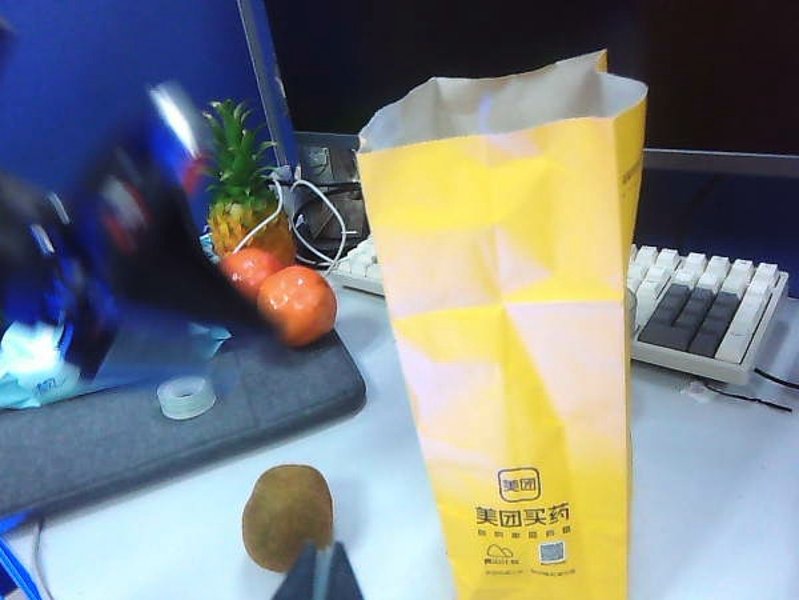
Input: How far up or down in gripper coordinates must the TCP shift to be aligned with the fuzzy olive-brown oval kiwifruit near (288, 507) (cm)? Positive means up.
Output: -22.6
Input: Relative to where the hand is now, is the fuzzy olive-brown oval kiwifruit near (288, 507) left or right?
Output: left
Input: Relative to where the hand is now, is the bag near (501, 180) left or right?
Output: right
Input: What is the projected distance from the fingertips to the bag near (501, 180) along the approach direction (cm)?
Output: 15.9
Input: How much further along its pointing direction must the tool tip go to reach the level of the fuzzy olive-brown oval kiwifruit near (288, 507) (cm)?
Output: 20.6
